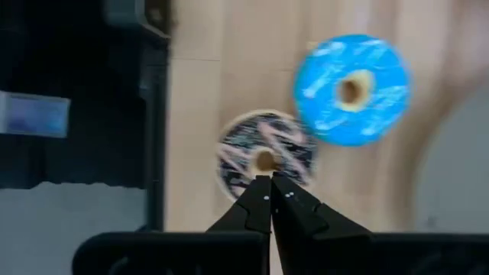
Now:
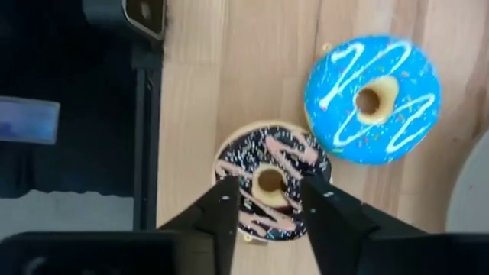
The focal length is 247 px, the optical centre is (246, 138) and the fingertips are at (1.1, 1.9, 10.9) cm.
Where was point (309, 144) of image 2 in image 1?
[298, 129]
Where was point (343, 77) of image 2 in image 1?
[327, 71]
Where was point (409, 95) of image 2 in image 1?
[383, 87]
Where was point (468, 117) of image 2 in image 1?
[434, 103]
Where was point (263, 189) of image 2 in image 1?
[260, 169]
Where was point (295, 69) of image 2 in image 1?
[285, 64]
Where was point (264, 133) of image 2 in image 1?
[259, 120]
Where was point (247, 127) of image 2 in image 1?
[245, 115]
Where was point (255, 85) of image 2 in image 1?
[251, 79]
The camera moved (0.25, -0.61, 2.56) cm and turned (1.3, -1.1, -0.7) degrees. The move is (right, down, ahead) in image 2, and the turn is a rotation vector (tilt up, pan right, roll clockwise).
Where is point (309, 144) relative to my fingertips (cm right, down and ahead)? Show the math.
Same point in image 1: (298, 129)
Lens distortion: small
Corrected for the turn = (298, 129) rotated by (-1.3, 1.1, 0.7) degrees = (303, 135)
Shift in y = 135 - 144 = -9 px, too small to triangulate
Depth by eye ≈ 15.3 cm
Right of the camera = (x - centre x) · depth / focal length = (309 - 246) · 15.3 / 247 = 3.9 cm
Down from the camera = (y - centre y) · depth / focal length = (144 - 138) · 15.3 / 247 = 0.4 cm
From the fingertips = (right, down, depth) - fingertips = (3.9, 0.4, 15.3) - (1.1, 1.9, 10.9) = (2.8, -1.5, 4.4) cm
Is that point where the fingertips would close? no
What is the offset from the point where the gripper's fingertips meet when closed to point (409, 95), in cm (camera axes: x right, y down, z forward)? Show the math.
Same point in image 1: (383, 87)
Lens distortion: small
Corrected for the turn = (383, 87) rotated by (-1.3, 1.1, 0.7) degrees = (389, 94)
Shift in x = 389 - 409 = -20 px
Pixels from centre = 389 - 246 = 143 px
Depth = (focal length · move right - pixels from centre · move ahead) / shift = (247 · 0.25 - 143 · 2.56) / (-20) = (61.75 - 366.08) / (-20) = -304.33 / (-20) = 15.2 cm
Right of the camera ≈ 10.2 cm
Down from the camera ≈ -2.7 cm
From the fingertips = (right, down, depth) - fingertips = (10.2, -2.7, 15.2) - (1.1, 1.9, 10.9) = (9.1, -4.6, 4.3) cm
Is that point where the fingertips would close? no
